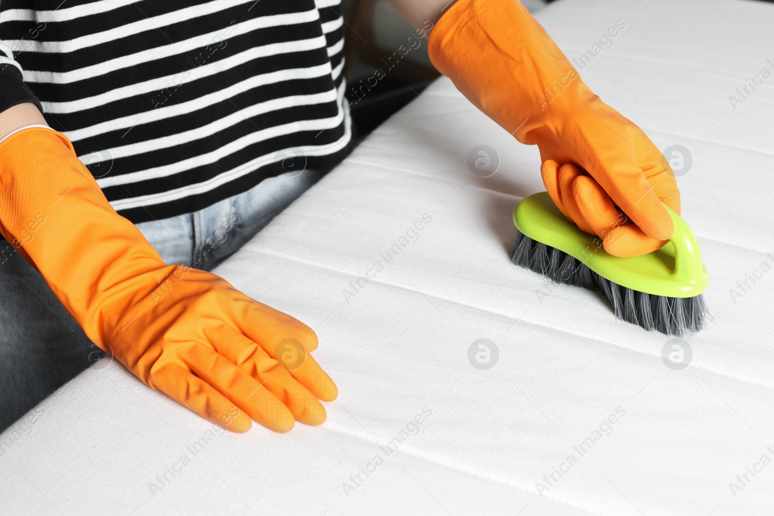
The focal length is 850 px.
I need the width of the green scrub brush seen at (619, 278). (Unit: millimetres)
71 millimetres
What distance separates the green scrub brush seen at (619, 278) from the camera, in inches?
22 inches
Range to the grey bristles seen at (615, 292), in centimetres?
56 centimetres
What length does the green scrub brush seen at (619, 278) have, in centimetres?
14 centimetres
